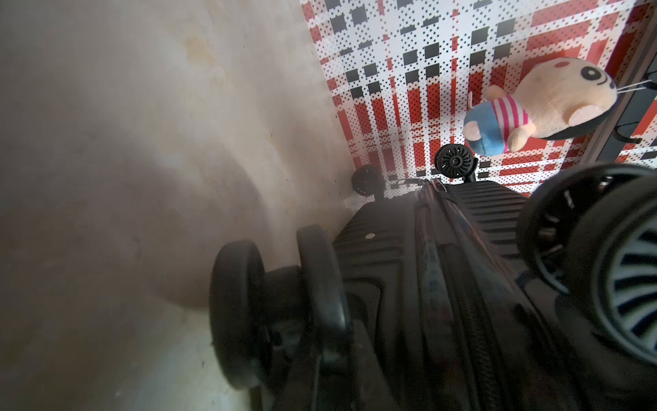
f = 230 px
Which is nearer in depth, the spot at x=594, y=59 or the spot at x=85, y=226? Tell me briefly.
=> The spot at x=85, y=226.
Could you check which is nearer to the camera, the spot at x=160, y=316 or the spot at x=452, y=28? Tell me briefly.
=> I'd say the spot at x=160, y=316.
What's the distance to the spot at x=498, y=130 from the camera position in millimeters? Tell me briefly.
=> I'd estimate 342mm.
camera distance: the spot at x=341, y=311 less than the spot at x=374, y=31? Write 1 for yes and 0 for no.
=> 1
